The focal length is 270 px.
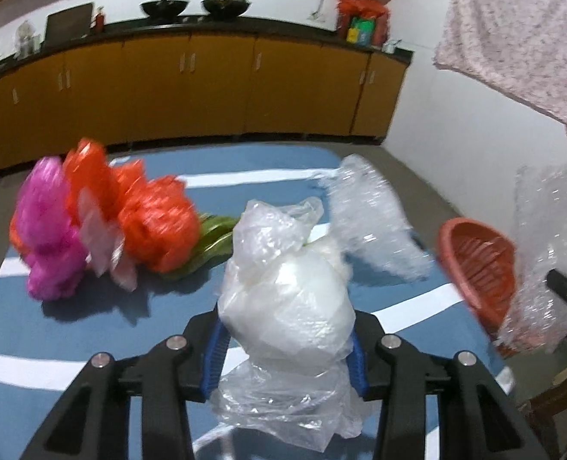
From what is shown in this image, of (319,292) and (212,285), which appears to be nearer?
(319,292)

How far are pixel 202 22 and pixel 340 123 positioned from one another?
115.4cm

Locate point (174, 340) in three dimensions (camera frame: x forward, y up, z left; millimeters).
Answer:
(75, -36, 35)

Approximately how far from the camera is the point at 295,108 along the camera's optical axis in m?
1.565

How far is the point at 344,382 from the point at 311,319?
0.032m

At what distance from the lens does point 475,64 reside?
1006 millimetres

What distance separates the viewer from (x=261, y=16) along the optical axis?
1.471 metres

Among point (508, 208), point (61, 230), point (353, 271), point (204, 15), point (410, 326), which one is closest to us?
point (61, 230)

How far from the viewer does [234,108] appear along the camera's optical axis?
4.728 ft

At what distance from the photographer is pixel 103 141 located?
1.249 metres

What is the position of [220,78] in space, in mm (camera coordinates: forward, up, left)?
(1282, 855, 355)

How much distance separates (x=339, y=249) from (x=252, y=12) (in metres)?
2.020

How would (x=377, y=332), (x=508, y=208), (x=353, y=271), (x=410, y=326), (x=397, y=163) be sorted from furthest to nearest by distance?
(x=397, y=163), (x=508, y=208), (x=353, y=271), (x=410, y=326), (x=377, y=332)

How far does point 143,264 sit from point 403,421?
9.72 inches

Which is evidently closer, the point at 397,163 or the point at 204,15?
the point at 204,15

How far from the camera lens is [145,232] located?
0.610ft

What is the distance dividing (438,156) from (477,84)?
577 mm

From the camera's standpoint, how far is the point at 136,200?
200 millimetres

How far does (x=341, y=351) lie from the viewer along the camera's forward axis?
81 mm

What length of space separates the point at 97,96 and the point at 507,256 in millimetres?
1810

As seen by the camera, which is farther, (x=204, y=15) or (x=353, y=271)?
(x=204, y=15)

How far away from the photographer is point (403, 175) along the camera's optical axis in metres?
1.662

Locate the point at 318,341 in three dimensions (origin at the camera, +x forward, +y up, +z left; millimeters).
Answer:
(81, -37, -12)
